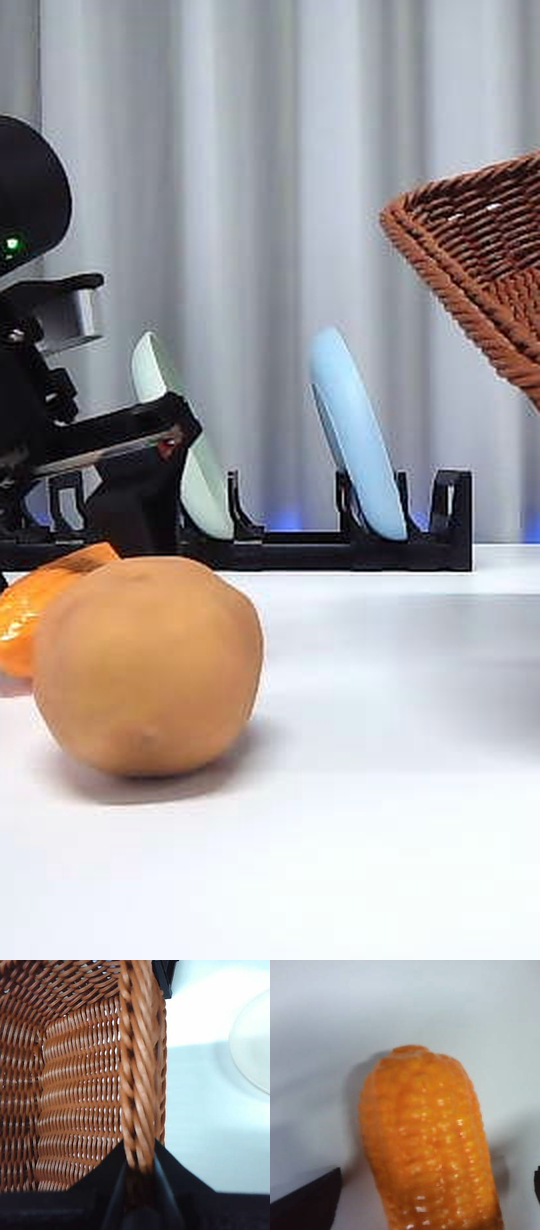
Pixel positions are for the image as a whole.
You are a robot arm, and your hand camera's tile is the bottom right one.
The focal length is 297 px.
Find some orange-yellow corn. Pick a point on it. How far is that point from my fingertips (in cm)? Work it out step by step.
Where the fingertips would meet: at (438, 1177), depth ≈ 13.3 cm
Orange-yellow corn: at (434, 1177), depth ≈ 10.4 cm
Ahead = object depth − fingertip depth = 10.4 − 13.3 = -2.9 cm
Right of the fingertips ≈ -0.2 cm
Down from the fingertips ≈ -0.6 cm
Distance = √(ahead² + right² + down²) = √((-2.9)² + (-0.2)² + (-0.6)²) = 3.0 cm
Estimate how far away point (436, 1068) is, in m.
0.11
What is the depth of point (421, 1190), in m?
0.10
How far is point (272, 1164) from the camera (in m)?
0.14
